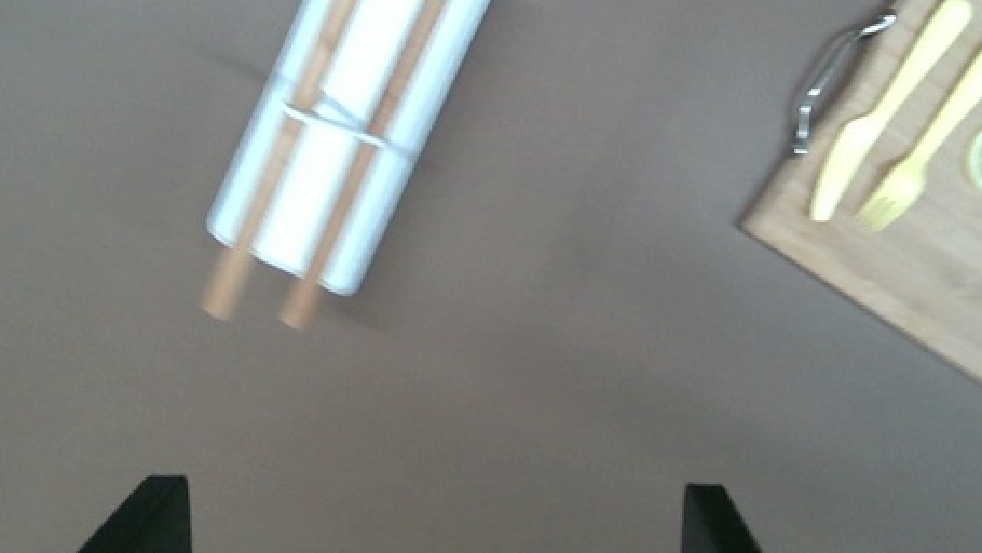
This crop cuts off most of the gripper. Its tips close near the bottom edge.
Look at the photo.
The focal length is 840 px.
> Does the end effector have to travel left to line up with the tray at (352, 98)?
Yes.
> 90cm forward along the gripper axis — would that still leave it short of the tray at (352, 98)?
No.
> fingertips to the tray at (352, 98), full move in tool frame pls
Left by 8.2cm / up by 10.4cm / forward by 40.2cm.
